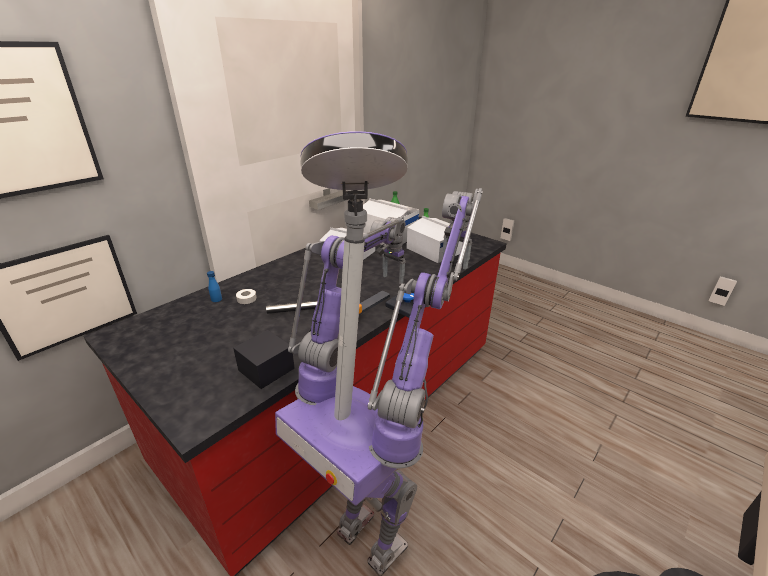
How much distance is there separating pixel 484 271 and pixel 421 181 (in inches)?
51.16

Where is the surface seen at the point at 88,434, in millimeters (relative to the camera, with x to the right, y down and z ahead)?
(-1495, 741, 2100)

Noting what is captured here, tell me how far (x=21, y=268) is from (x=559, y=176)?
3549 millimetres

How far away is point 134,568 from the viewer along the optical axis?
174.1cm

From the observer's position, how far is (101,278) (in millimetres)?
1876

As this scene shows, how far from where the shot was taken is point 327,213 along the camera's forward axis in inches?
107.72

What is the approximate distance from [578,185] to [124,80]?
10.383 ft

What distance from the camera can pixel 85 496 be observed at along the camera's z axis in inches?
79.26

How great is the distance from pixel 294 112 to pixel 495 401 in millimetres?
2068

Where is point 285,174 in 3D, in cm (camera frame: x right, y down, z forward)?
(-56.5, -65.1, 238.3)

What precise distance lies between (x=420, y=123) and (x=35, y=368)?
2.820 metres

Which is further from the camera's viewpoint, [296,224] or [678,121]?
[678,121]

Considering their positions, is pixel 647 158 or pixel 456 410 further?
pixel 647 158

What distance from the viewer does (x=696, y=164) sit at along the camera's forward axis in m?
2.852

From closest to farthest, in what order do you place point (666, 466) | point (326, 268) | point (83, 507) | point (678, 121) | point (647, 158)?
point (326, 268) → point (83, 507) → point (666, 466) → point (678, 121) → point (647, 158)

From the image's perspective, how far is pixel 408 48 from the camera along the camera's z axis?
2.858m

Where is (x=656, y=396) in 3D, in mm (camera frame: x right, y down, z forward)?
(1722, 686, 2624)

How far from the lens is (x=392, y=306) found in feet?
6.272

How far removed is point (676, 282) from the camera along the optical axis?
3.205 m

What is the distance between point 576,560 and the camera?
1.785 meters

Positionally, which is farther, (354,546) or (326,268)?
(354,546)

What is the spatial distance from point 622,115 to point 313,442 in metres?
3.153

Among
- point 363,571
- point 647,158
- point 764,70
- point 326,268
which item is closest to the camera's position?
point 326,268
